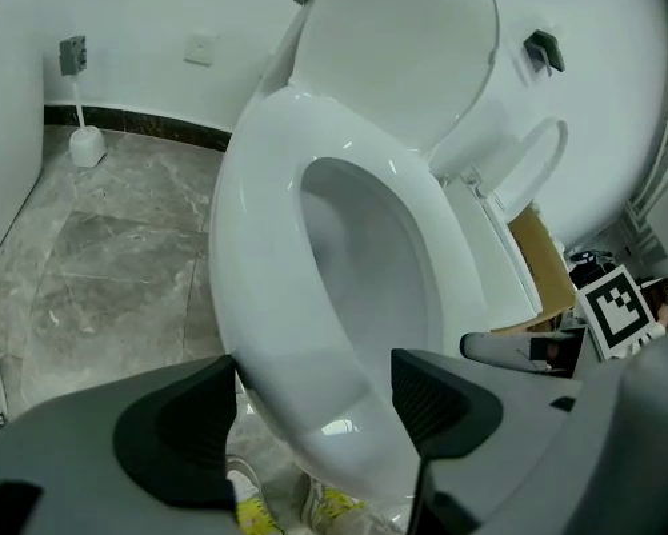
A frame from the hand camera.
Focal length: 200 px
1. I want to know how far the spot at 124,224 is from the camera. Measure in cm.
35.7 centimetres from the camera.
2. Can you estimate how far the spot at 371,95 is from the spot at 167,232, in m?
That's roughly 0.560 metres.
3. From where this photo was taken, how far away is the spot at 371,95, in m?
It's 0.281 metres away.
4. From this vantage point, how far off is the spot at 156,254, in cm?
38.8 centimetres or so.
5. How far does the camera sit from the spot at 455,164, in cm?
82.3 centimetres.
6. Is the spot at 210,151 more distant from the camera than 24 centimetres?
Yes
